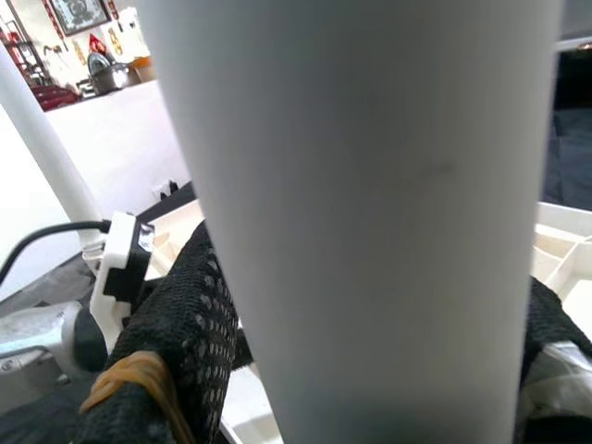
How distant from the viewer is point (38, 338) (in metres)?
0.24

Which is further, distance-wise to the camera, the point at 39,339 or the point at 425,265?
the point at 39,339

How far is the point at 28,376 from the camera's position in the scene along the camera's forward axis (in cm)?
23.3

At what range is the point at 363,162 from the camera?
0.05 metres

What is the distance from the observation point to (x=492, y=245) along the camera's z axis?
60 mm

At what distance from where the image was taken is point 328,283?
0.199 ft

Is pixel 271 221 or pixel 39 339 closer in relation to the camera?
pixel 271 221

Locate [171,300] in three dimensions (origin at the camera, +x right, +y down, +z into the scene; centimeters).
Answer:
(-2.3, 1.5, 6.7)

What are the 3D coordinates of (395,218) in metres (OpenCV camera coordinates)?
(0.015, 0.000, 0.055)

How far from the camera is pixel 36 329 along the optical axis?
24.3 cm

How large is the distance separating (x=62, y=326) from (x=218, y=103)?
0.25m

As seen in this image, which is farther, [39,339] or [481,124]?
[39,339]

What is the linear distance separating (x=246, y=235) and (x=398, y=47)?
3.6 centimetres

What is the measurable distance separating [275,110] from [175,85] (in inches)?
0.73

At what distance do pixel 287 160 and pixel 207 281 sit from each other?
3.1 centimetres

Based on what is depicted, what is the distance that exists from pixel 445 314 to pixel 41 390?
0.28 m

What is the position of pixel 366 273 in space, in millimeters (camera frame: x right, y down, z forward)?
(11, 9, 59)

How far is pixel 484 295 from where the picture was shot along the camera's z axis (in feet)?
0.21

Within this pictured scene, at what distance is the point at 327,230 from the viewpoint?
5.7 cm

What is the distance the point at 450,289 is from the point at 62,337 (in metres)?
0.26

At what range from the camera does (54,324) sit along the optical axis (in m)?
0.24
